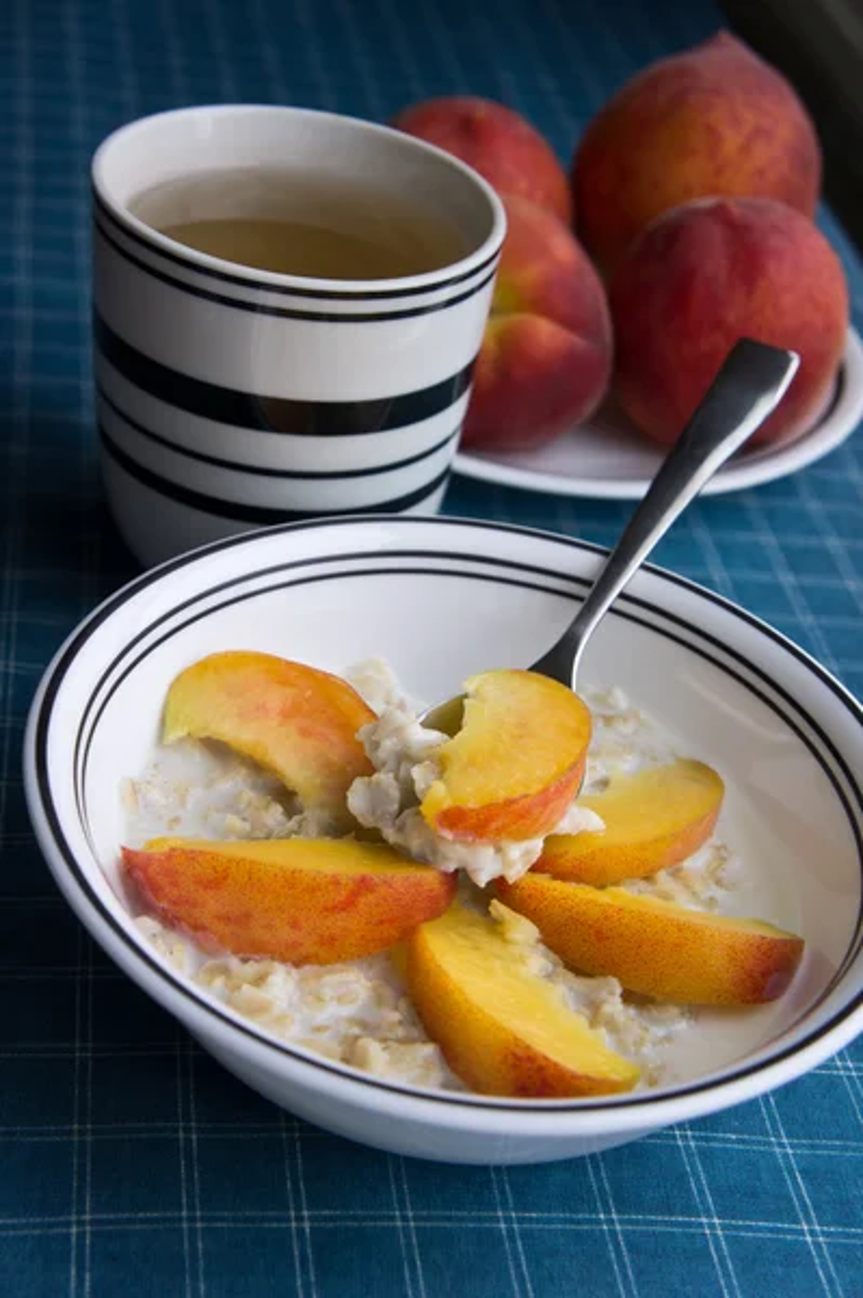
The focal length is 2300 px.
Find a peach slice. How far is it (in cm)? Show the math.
Location: (288, 894)
Edges: (133, 881), (448, 903)
Size in pixels = sqrt((448 - 133)**2 + (903 - 881)**2) = 316 px
True size ~ 5.5 cm
Distance from the camera = focal length * true size / size in pixels = 2300 * 5.5 / 316 = 40.0 cm
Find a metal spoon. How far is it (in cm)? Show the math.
Location: (667, 498)
Edges: (455, 732), (784, 351)
Size in pixels = sqrt((784 - 455)**2 + (732 - 351)**2) = 503 px
True size ~ 10.9 cm
Distance from the camera = focal length * true size / size in pixels = 2300 * 10.9 / 503 = 49.8 cm
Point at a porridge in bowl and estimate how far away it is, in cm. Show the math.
Location: (442, 875)
Edges: (124, 797), (799, 959)
Size in pixels = sqrt((799 - 124)**2 + (959 - 797)**2) = 694 px
True size ~ 12.3 cm
Distance from the camera = focal length * true size / size in pixels = 2300 * 12.3 / 694 = 40.8 cm
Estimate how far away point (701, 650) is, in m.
0.465
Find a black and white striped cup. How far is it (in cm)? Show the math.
Location: (275, 340)
Edges: (158, 561), (370, 124)
Size in pixels = sqrt((370 - 158)**2 + (561 - 124)**2) = 486 px
True size ~ 9.8 cm
Distance from the camera = focal length * true size / size in pixels = 2300 * 9.8 / 486 = 46.4 cm
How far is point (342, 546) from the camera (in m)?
0.465
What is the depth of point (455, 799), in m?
0.403
